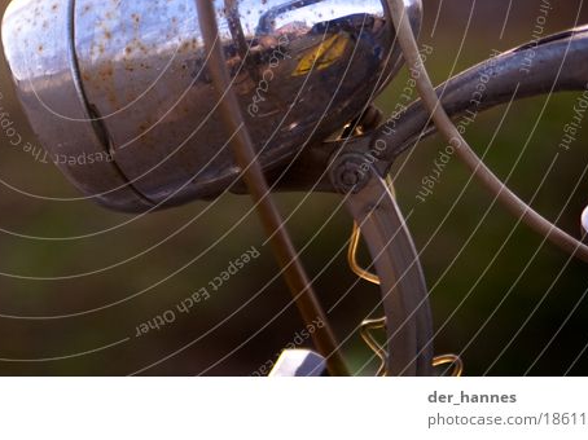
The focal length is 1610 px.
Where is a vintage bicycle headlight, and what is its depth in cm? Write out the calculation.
Location: (158, 75)
Edge pixels: (22, 102), (418, 1)
Size in pixels = √((418 - 22)² + (102 - 1)²) = 409 px
Actual size ≈ 12.0 cm
Distance = focal length · actual size / size in pixels = 1610 · 12.0 / 409 = 47.2 cm
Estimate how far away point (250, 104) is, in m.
0.470
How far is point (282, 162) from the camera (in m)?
0.493
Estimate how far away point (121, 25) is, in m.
0.468
